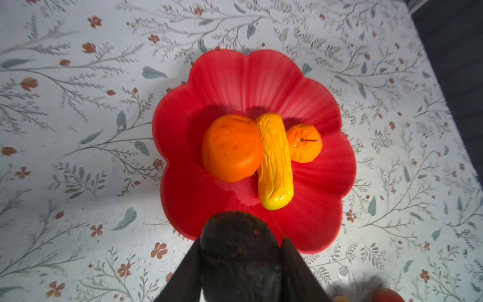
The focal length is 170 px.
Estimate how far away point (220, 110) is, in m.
0.24
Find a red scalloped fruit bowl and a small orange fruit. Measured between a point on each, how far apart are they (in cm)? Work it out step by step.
Red scalloped fruit bowl: pixel (259, 83), depth ≈ 24.7 cm
Small orange fruit: pixel (232, 147), depth ≈ 17.2 cm
Gap in the image plane ≈ 9.5 cm
Depth gap = 24.7 − 17.2 = 7.5 cm
Straight-line distance = √(gap in the image plane² + depth gap²) = √(9.5² + 7.5²) = 12.1 cm
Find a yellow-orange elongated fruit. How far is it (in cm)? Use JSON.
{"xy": [275, 177], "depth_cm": 20.4}
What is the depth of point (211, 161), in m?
0.17
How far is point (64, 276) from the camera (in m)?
0.17
